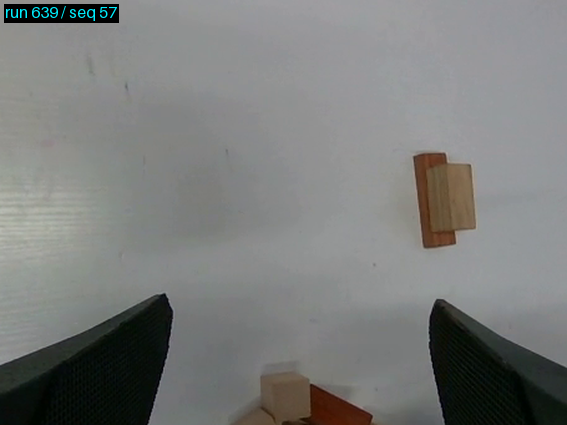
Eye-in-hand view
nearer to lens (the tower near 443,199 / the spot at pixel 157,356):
the spot at pixel 157,356
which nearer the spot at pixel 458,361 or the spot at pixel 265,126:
the spot at pixel 458,361
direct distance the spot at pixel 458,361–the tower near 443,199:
342 millimetres
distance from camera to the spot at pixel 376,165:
451 millimetres
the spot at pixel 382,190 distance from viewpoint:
451 millimetres
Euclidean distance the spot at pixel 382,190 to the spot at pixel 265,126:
123 millimetres
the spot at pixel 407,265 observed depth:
453 millimetres
